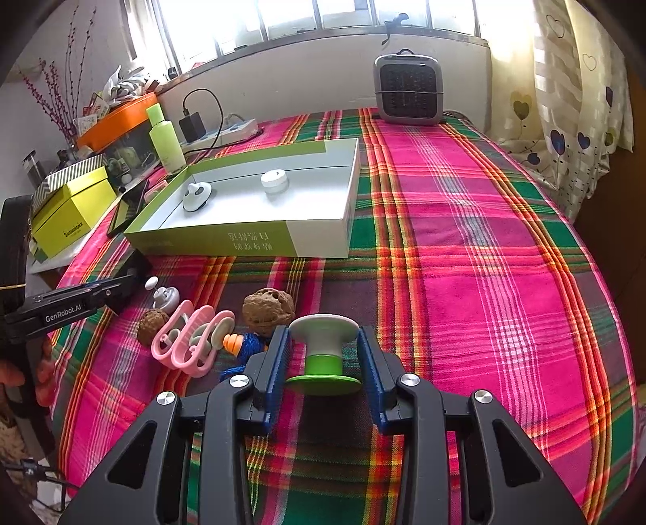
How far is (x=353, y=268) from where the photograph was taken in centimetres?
17.0

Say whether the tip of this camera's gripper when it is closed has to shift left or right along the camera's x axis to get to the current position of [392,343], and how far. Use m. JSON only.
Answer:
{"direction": "right", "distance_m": 0.038}

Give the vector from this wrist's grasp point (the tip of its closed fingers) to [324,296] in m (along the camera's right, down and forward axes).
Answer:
(0.001, -0.020, 0.030)

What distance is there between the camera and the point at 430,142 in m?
0.302

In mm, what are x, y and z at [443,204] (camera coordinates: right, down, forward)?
(109, -59, 198)

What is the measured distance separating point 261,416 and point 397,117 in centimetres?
44.8

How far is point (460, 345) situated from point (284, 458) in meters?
0.111

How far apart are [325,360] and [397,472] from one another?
0.067 meters

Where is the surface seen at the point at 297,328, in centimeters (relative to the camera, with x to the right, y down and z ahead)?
(-1.1, 2.7, 11.4)

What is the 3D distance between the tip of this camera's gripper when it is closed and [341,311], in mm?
26

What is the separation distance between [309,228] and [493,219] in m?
0.161

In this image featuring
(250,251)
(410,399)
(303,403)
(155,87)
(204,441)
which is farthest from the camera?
(155,87)

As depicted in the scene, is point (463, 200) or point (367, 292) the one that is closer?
point (367, 292)

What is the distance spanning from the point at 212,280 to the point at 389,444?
16.8 cm

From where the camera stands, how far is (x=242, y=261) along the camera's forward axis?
0.194 metres

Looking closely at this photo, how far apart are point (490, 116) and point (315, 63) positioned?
1.631 ft

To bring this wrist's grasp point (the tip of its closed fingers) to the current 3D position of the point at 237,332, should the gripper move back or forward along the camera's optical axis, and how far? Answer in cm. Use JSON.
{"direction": "forward", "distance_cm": 2.3}

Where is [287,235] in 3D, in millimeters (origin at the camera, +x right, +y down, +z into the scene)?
(-23, -25, 169)

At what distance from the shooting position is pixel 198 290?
182 millimetres

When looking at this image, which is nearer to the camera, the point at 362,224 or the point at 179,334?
the point at 179,334

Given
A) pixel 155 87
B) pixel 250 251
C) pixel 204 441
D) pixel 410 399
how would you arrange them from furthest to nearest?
pixel 155 87, pixel 250 251, pixel 410 399, pixel 204 441

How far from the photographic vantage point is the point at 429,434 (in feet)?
0.171

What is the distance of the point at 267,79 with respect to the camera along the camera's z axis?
1.624ft

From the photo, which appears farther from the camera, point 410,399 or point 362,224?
point 362,224

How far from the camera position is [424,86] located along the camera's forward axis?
0.972ft

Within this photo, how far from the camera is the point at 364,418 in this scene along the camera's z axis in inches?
4.17

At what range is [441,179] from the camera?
22.9 cm
